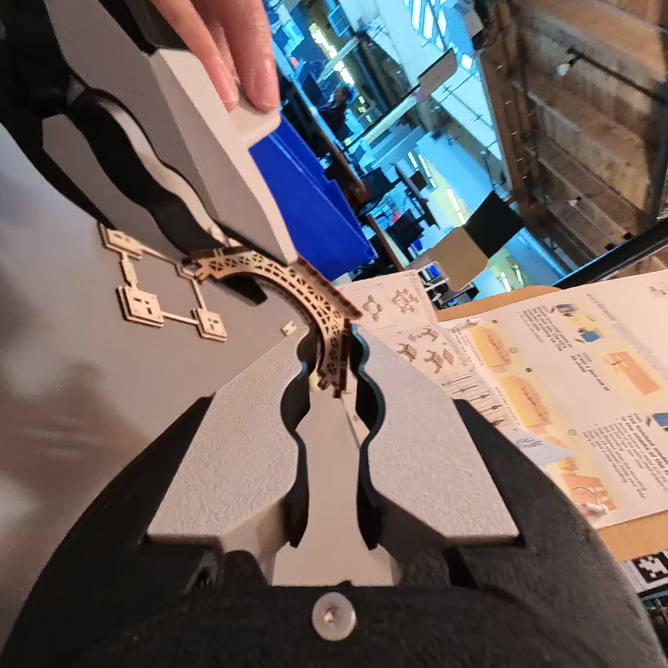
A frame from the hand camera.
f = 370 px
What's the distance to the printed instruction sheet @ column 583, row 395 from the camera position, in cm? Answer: 41.8 centimeters
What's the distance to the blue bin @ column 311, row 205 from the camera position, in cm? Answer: 46.8 centimeters
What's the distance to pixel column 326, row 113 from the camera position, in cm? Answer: 426.9 centimeters
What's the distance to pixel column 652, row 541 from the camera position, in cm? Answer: 32.1 centimeters
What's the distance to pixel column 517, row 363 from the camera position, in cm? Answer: 45.9 centimeters
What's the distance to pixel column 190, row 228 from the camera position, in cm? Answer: 14.2 centimeters
